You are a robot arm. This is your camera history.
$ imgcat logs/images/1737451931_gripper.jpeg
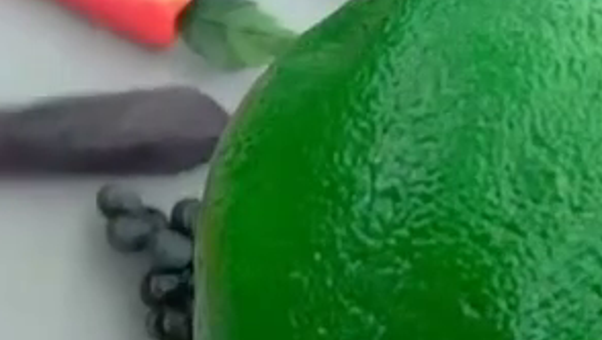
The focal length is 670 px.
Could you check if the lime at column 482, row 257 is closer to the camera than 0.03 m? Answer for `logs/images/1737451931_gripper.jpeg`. Nope.
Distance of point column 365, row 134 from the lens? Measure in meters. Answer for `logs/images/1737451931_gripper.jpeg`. Approximately 0.065 m.
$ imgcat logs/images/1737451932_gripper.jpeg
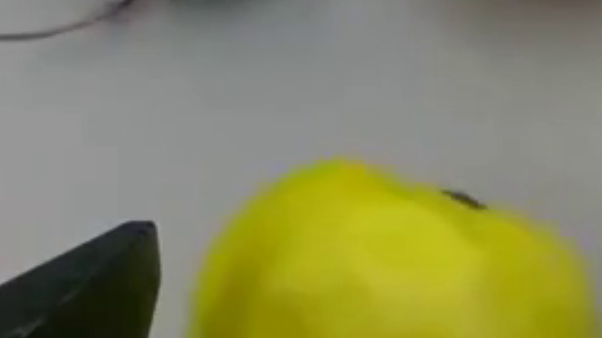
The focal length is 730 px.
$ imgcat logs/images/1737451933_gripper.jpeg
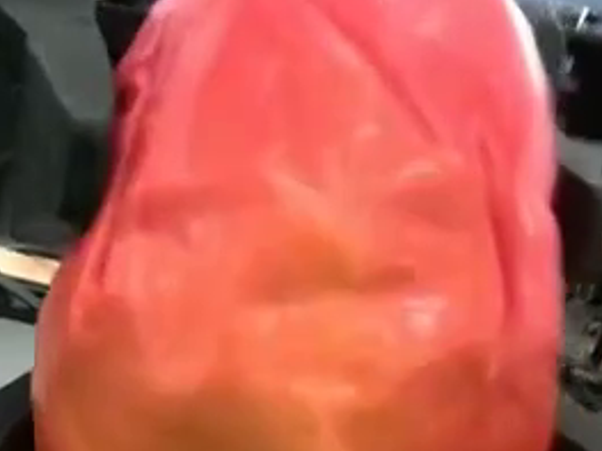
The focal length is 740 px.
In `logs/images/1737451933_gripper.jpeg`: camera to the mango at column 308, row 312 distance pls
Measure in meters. Approximately 0.072 m.
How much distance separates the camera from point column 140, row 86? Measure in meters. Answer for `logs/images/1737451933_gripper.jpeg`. Approximately 0.084 m.
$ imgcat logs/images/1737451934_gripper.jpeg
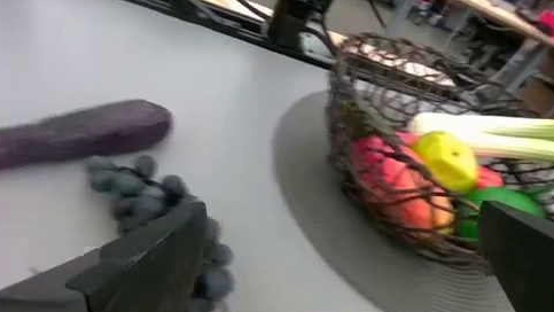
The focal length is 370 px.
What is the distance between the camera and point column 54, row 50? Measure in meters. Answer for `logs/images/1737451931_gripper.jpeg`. Approximately 0.351 m.
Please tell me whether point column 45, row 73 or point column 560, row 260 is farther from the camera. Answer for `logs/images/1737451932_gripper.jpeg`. Point column 45, row 73.
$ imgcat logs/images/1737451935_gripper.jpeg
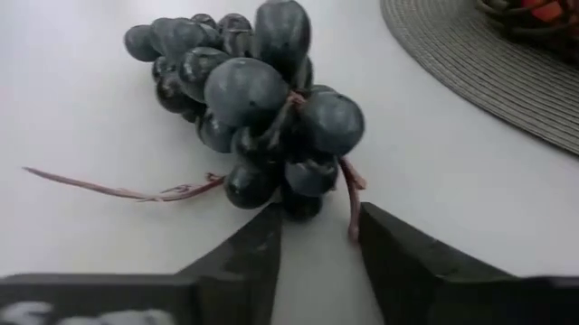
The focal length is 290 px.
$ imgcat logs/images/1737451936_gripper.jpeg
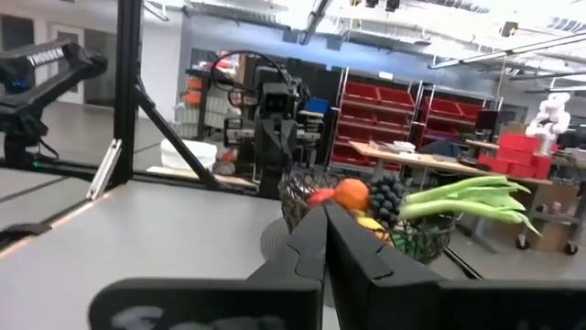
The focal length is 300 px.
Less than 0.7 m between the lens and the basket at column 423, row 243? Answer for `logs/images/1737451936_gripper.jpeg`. Yep.
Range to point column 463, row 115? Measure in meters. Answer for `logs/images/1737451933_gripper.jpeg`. Approximately 0.080 m.
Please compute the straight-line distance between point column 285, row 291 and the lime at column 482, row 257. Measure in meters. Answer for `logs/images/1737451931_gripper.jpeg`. Approximately 0.020 m.
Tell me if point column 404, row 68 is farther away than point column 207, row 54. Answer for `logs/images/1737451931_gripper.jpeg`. Nope.
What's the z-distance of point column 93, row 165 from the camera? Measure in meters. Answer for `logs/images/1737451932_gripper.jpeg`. Approximately 0.214 m.
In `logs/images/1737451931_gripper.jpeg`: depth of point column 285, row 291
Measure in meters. Approximately 0.066 m.
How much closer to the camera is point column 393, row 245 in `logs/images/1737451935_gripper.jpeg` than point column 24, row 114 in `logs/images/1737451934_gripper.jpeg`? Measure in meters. 0.239 m.
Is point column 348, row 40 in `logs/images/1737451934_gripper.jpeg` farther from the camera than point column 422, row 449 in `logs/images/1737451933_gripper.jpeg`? Yep.
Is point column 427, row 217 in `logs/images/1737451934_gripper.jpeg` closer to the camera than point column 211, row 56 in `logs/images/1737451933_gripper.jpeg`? Nope.
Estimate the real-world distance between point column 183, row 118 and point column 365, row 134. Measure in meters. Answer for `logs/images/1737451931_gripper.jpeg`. Approximately 0.267 m.
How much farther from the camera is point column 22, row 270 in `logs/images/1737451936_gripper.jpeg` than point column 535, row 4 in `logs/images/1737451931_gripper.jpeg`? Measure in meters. 0.296 m.
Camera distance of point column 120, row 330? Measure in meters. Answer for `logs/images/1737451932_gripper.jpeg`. Approximately 0.095 m.
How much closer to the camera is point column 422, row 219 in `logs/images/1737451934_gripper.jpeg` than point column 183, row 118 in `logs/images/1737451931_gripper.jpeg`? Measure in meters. 0.046 m.
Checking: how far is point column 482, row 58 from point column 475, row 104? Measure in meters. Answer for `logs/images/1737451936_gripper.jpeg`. Approximately 0.731 m.
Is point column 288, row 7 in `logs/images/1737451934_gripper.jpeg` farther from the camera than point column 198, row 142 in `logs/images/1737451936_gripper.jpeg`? Nope.
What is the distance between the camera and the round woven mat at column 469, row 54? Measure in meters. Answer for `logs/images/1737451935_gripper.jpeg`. Approximately 0.168 m.
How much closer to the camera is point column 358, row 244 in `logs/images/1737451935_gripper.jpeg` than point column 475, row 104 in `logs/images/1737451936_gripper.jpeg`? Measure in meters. 4.467 m.
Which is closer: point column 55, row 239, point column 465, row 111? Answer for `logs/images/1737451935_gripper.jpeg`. Point column 55, row 239.
